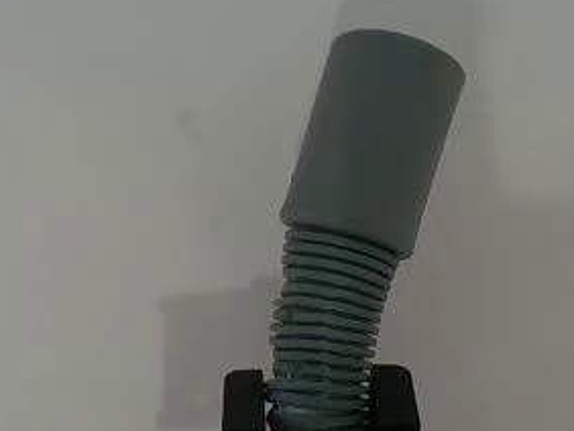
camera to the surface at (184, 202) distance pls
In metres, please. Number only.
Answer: 0.166
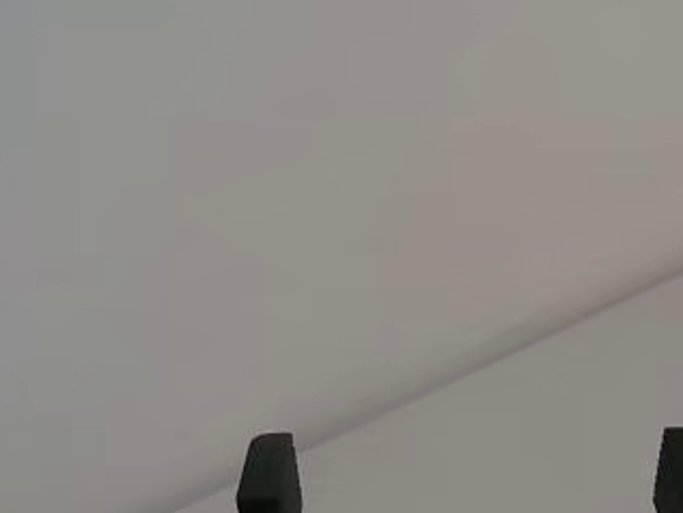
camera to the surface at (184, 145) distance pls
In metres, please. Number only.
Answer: 0.330
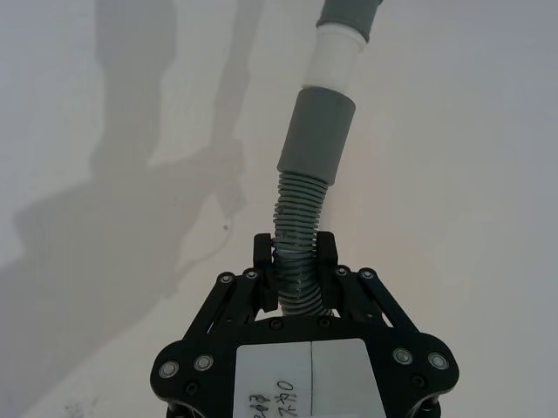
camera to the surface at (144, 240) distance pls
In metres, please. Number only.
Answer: 0.239
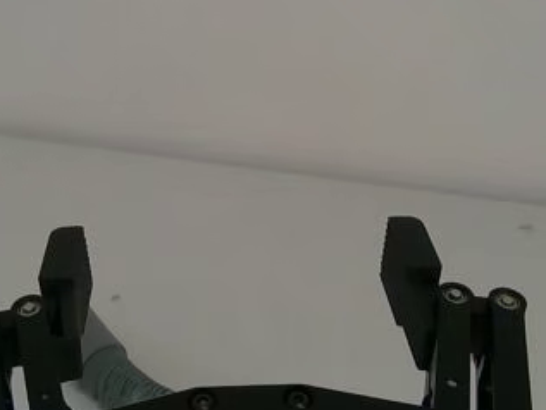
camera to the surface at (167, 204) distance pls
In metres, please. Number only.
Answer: 0.442
